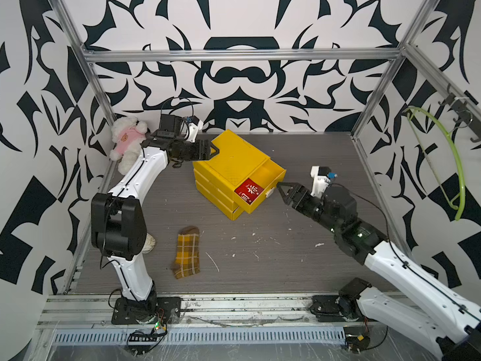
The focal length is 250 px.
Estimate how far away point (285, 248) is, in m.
0.89
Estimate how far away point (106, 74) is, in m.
1.01
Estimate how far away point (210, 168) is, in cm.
82.1
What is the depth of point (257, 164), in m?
0.84
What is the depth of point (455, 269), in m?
0.73
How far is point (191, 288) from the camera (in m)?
0.80
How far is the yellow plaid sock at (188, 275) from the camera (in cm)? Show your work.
Real size ≈ 7.7 cm
Endpoints: (177, 279), (200, 271)
Size in the image = √((200 − 177)² + (279 − 271)²) = 24 px
Distance from the camera = focal length × real size ÷ size in the image = 250 × 7.7 ÷ 24 = 80.2 cm
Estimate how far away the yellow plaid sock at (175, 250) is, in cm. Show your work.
Real size ≈ 13.1 cm
Endpoints: (172, 269), (178, 230)
Size in the image = √((178 − 172)² + (269 − 230)²) = 39 px
Distance from the camera = focal length × real size ÷ size in the image = 250 × 13.1 ÷ 39 = 84.0 cm
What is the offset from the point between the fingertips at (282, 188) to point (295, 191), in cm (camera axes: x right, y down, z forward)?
1.2, -0.1, -9.5
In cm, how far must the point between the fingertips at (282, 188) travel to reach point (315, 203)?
13.1
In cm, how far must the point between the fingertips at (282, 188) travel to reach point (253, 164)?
13.1
